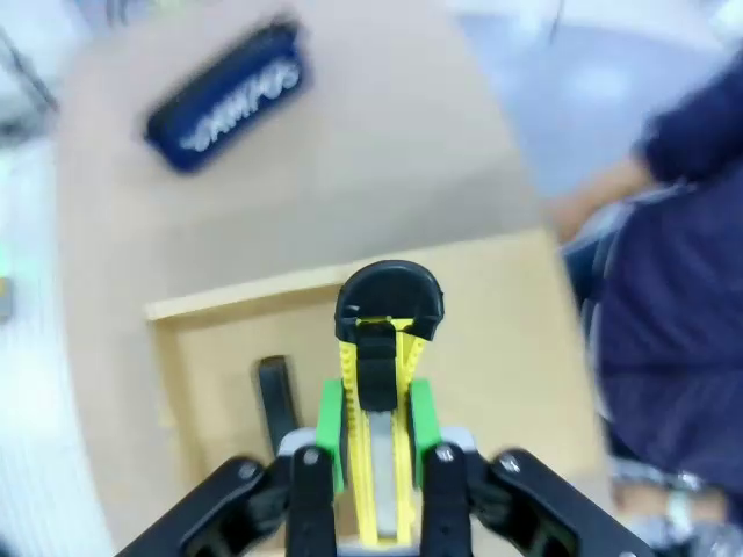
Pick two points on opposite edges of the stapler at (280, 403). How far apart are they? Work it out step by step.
Physical size ≈ 3.0 cm
Edges: (262, 408), (294, 401)
Apparent size = √((294 − 262)² + (408 − 401)²) = 33 px
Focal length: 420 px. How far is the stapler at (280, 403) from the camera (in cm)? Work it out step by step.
Depth = focal length × physical size / apparent size = 420 × 3.0 / 33 = 38.2 cm
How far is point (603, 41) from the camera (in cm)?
167.5
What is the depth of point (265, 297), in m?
0.35
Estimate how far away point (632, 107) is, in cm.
158.5
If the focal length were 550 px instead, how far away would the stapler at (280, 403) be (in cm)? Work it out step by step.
Depth = focal length × physical size / apparent size = 550 × 3.0 / 33 = 50.0 cm
